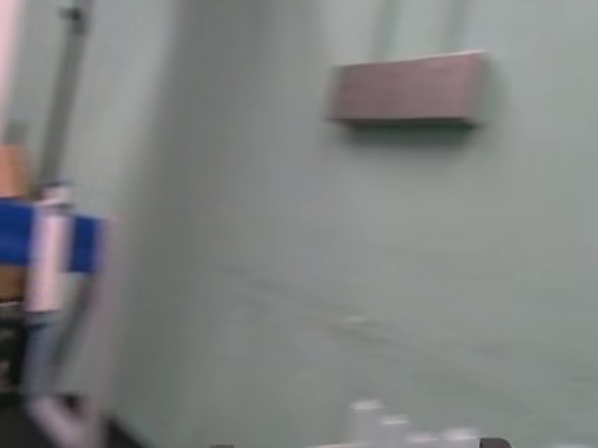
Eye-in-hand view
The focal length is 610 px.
What's farther from the viewpoint: point (205, 299) or point (332, 376)? point (205, 299)
For point (444, 185) and point (327, 288), which is farther from the camera? point (327, 288)
I'm checking: point (53, 285) further than 120 centimetres from the camera? Write 1 for yes and 0 for no. 0
whats closer to the camera point (8, 327) or point (292, 390) point (292, 390)
Now find how far point (205, 299) is from point (8, 327). (Unit: cm) 69.8 centimetres
What's the spatial distance between point (444, 185) and point (332, 376), in cm? 33.0 centimetres
How much is the distance from point (292, 390) to point (327, 288), in cm? 17.6 centimetres
